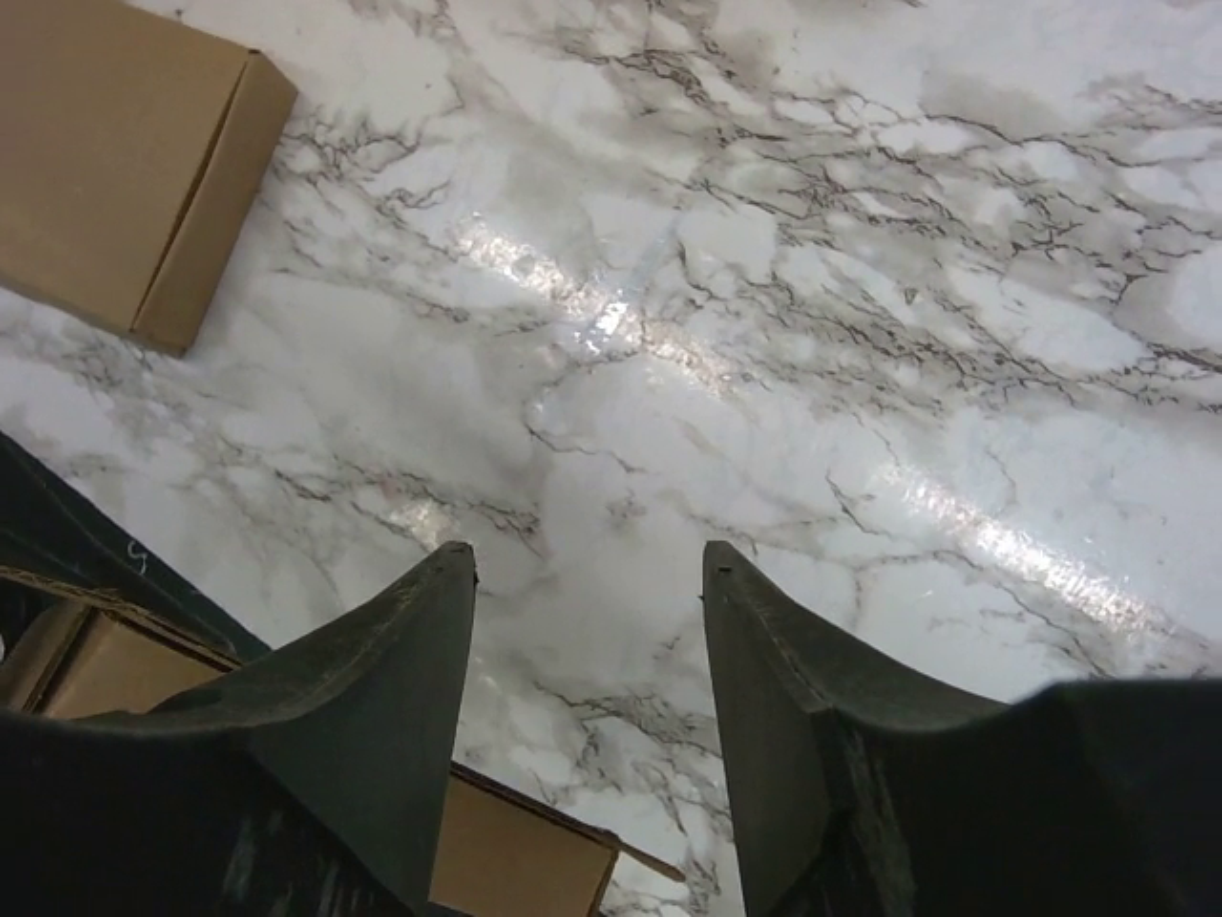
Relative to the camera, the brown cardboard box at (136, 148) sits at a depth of 32.2 cm.
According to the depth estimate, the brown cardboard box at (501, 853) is 16.3 cm from the camera.
